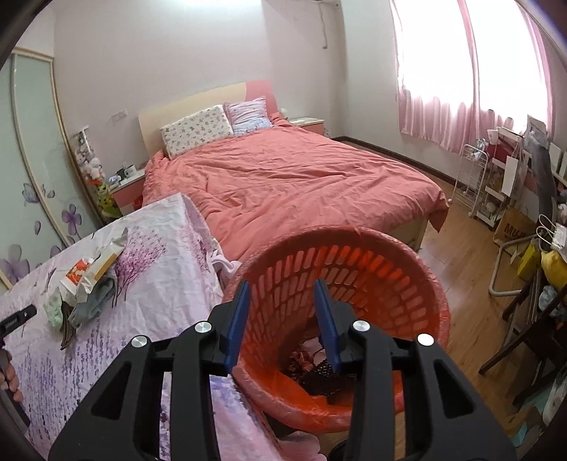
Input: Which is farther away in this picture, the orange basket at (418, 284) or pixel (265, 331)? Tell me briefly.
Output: Comparing the orange basket at (418, 284) with pixel (265, 331), the object at greater depth is pixel (265, 331).
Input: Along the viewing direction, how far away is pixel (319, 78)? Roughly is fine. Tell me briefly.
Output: From the viewpoint of this photo, pixel (319, 78) is 232 cm away.
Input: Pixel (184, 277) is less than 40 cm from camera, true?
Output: Yes.
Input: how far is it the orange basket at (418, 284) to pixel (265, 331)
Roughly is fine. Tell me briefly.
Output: The real-world distance between the orange basket at (418, 284) and pixel (265, 331) is approximately 25 cm.
